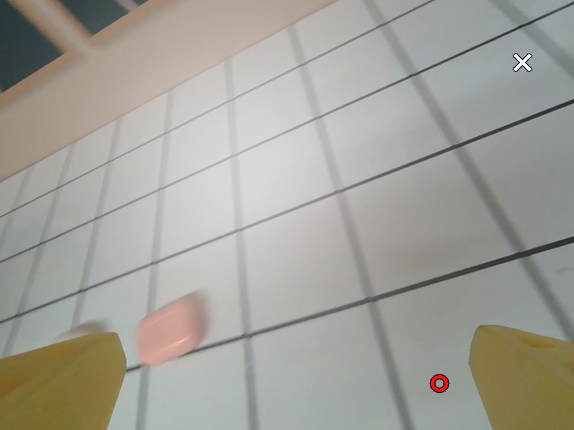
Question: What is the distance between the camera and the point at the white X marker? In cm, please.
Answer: Depth: 29.4 cm.

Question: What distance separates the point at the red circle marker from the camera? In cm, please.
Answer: The point at the red circle marker sits about 20.6 cm away.

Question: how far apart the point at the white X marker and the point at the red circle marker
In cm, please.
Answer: It comes to 26.6 cm.

